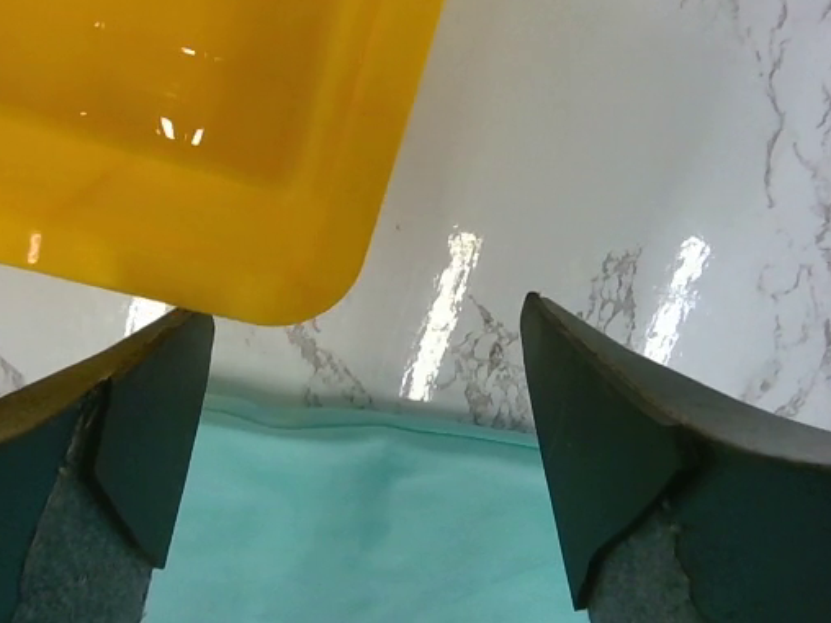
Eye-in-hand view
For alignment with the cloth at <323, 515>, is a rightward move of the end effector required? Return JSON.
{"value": false}
